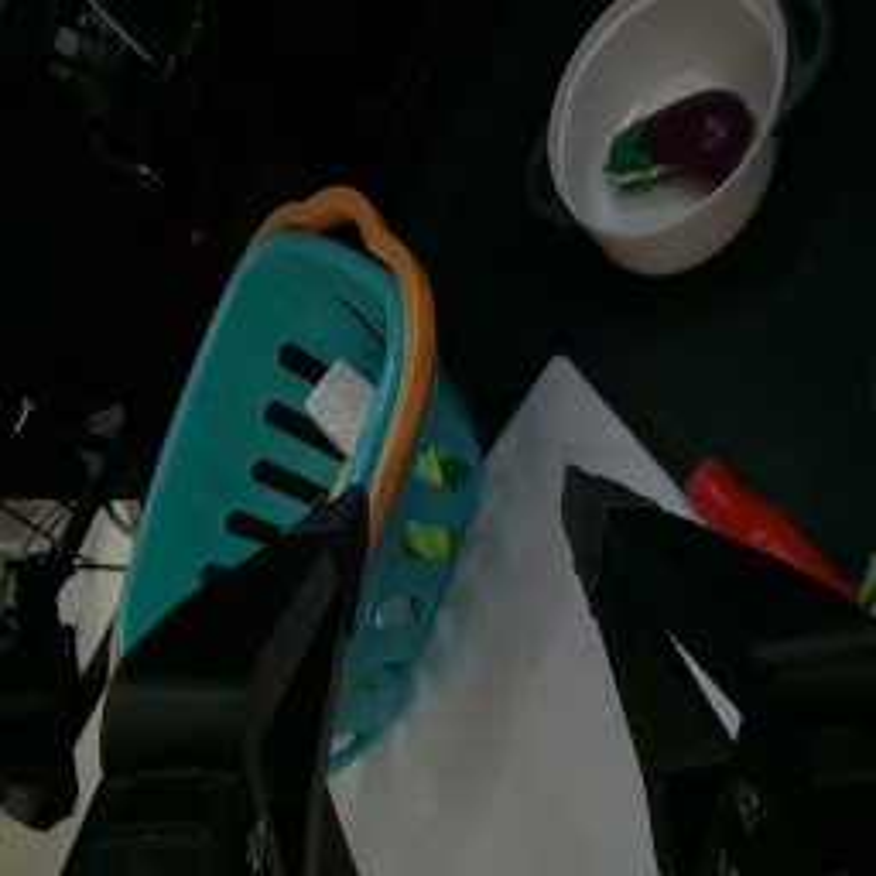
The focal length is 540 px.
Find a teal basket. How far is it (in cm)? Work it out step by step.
Position in the image: (241, 412)
Endpoints: (177, 415), (462, 522)
Span in pixels = sqrt((462 - 177)**2 + (522 - 415)**2) = 304 px
Real span ~ 17.9 cm
Depth = focal length * real span / span in pixels = 540 * 17.9 / 304 = 31.8 cm
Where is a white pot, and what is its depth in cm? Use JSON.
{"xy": [583, 207], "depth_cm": 30.5}
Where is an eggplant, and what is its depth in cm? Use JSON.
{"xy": [696, 135], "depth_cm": 27.5}
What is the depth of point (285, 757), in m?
0.104
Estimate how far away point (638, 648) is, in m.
0.114
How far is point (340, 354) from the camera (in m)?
0.357
